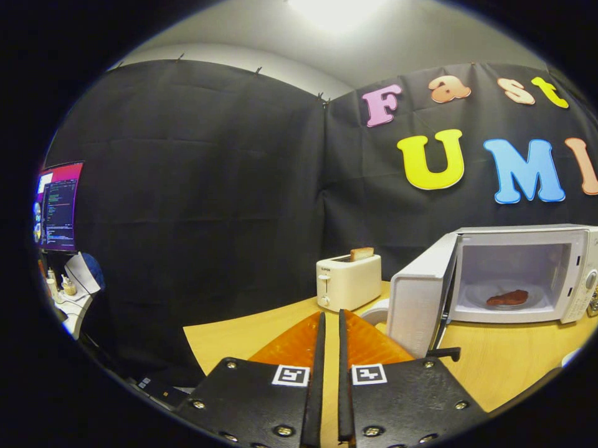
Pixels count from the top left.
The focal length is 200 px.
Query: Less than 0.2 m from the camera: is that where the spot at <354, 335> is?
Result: yes
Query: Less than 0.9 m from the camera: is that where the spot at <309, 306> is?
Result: yes
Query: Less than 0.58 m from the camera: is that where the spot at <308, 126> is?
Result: no
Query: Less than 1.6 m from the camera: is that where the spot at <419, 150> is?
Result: yes
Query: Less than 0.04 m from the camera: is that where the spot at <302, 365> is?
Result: no
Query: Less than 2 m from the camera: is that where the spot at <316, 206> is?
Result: yes
